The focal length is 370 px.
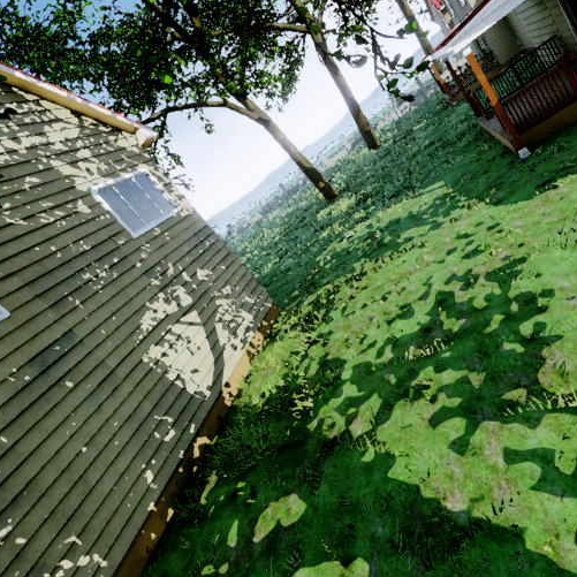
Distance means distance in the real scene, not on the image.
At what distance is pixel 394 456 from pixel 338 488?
2.59ft

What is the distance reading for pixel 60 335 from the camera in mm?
6374

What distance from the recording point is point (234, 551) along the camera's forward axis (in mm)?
4859

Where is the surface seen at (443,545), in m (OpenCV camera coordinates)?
(1.29, 2.10, 3.12)

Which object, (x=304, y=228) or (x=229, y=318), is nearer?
(x=229, y=318)

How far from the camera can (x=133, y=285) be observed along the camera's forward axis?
7856 millimetres

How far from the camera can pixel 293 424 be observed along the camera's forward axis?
20.2 feet

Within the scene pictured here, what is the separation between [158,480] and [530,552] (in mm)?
5640

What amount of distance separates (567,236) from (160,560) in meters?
7.56

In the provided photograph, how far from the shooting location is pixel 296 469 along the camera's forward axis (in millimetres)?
5244

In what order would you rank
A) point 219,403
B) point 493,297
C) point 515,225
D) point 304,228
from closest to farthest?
1. point 493,297
2. point 515,225
3. point 219,403
4. point 304,228

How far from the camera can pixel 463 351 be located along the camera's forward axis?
477 cm

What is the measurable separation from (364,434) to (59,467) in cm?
438

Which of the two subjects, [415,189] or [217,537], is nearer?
[217,537]

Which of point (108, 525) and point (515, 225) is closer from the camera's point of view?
point (108, 525)

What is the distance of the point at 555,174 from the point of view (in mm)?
6689

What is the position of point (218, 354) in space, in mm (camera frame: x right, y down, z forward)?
(-1604, 1488, 8768)

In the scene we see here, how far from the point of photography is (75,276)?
7.00m

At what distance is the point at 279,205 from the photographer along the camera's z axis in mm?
45602

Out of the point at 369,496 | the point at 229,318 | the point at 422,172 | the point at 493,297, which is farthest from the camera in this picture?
the point at 422,172

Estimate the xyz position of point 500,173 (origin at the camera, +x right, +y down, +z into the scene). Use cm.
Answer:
(513, -280, 848)

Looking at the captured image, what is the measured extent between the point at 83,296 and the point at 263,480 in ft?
14.8

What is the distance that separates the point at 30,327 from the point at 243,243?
2924 cm
